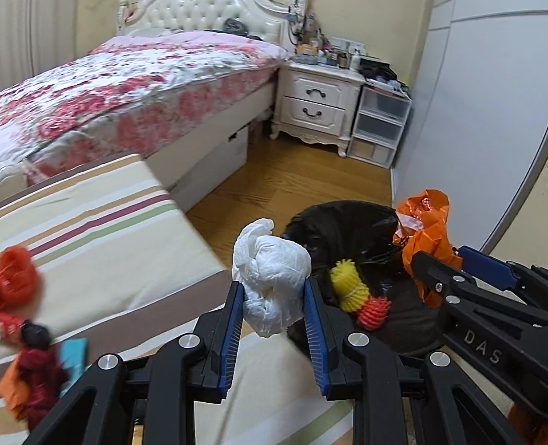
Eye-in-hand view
Operator: Which is at less depth: pixel column 481, row 64 or pixel column 363, row 51?
1. pixel column 363, row 51
2. pixel column 481, row 64
Robot: 2
Operator: Any idea how far pixel column 362, row 222 is from pixel column 275, row 93?
1. 250 centimeters
2. 153 centimeters
3. 58 centimeters
4. 94 centimeters
Robot: 2
Operator: Less than 60 centimeters from the camera: is that where pixel column 421, row 55 is?
1. Yes
2. No
Robot: 2
Operator: hey which is further back, pixel column 289, row 189 or pixel column 275, row 93
1. pixel column 289, row 189
2. pixel column 275, row 93
Robot: 2
